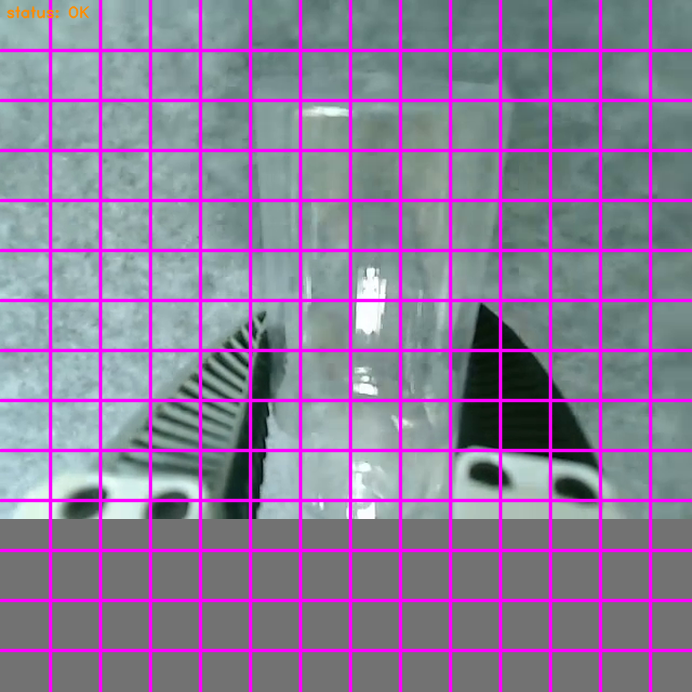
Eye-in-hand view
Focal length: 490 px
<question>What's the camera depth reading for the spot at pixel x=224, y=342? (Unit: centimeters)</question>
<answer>12.7 cm</answer>
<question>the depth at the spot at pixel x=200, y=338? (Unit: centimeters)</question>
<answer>15.1 cm</answer>
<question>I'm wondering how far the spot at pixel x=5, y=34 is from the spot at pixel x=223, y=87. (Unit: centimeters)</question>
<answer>5.5 cm</answer>
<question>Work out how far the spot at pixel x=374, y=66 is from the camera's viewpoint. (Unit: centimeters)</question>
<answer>12.2 cm</answer>
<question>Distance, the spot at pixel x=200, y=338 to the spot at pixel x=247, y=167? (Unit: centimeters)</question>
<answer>5.6 cm</answer>
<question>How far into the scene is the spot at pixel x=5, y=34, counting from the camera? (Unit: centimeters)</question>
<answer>12.0 cm</answer>
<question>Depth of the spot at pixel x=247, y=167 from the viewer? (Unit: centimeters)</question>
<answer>13.2 cm</answer>
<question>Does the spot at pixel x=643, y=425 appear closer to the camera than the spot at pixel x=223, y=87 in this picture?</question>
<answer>no</answer>
